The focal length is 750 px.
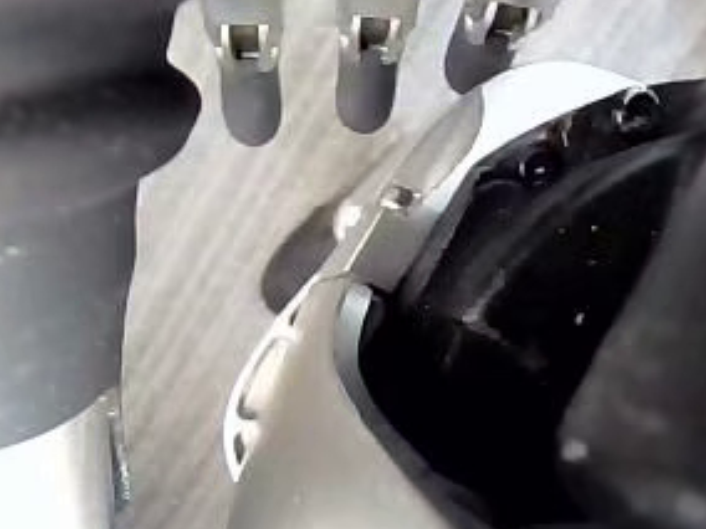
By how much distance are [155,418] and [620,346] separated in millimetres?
643

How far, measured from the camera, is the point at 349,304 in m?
0.124

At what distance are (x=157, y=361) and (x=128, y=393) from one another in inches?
1.69

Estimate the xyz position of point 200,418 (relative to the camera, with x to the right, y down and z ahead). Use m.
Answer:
(-0.137, 0.138, 0.653)

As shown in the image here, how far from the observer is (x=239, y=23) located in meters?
0.139

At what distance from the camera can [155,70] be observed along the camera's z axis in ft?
0.171

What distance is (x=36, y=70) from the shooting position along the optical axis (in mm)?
44

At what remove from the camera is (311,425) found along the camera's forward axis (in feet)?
0.223

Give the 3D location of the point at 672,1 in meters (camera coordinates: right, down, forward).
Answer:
(0.226, -0.187, 0.563)

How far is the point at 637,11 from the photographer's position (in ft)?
1.850

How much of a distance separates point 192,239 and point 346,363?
0.539m

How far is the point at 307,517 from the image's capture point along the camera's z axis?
0.063m

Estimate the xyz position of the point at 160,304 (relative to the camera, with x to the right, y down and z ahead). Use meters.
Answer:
(-0.163, 0.034, 0.621)

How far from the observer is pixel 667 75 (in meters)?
0.577

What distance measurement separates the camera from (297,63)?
1.866 feet

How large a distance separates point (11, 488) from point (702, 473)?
50 millimetres

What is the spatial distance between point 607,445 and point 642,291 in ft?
0.037

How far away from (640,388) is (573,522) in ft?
0.042
